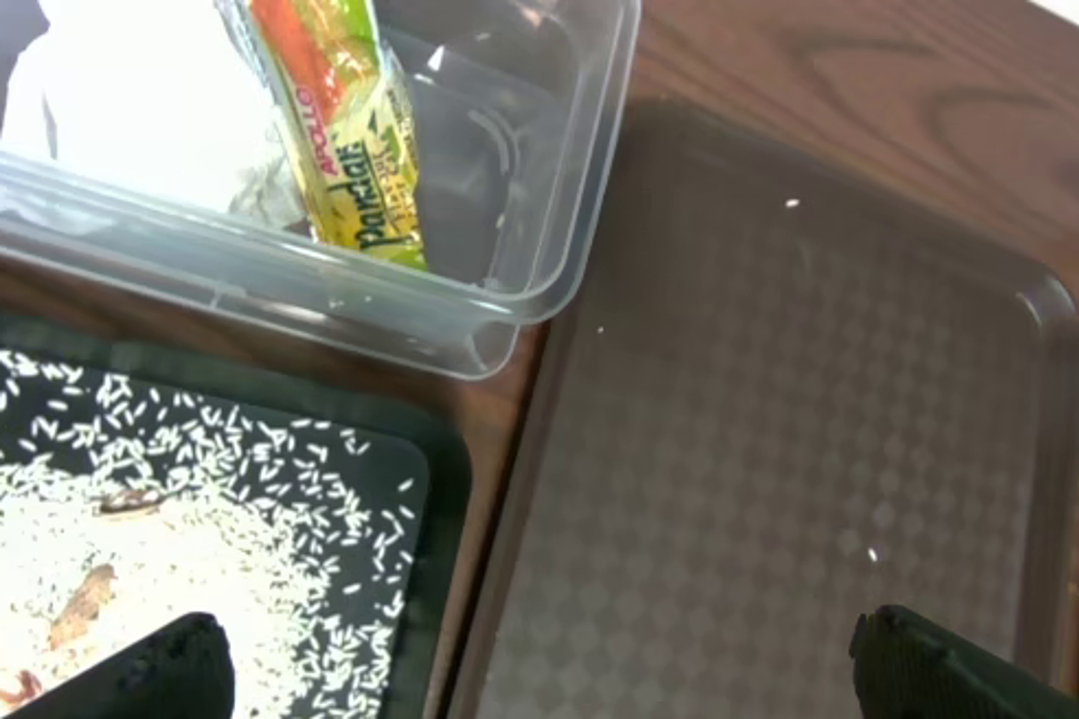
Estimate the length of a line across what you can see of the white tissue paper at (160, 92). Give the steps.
True size: about 9.7 cm
Opposite edges: (21, 55), (273, 122)
Apparent size = sqrt((273 - 21)^2 + (122 - 55)^2) = 261 px
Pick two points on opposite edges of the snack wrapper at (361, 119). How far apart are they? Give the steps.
True size: about 4.9 cm
Opposite edges: (289, 149), (409, 100)
Apparent size = sqrt((409 - 289)^2 + (149 - 100)^2) = 130 px
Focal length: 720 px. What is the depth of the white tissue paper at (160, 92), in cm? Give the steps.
Distance = focal length * true size / apparent size = 720 * 9.7 / 261 = 26.8 cm
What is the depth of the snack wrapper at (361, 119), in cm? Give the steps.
Distance = focal length * true size / apparent size = 720 * 4.9 / 130 = 27.1 cm
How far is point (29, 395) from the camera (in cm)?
25.9
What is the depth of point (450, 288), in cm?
20.6
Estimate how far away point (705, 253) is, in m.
0.348
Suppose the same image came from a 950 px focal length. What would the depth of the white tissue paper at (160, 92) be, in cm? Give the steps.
Distance = focal length * true size / apparent size = 950 * 9.7 / 261 = 35.3 cm
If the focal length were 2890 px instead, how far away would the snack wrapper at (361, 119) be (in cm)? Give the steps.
Distance = focal length * true size / apparent size = 2890 * 4.9 / 130 = 108.9 cm
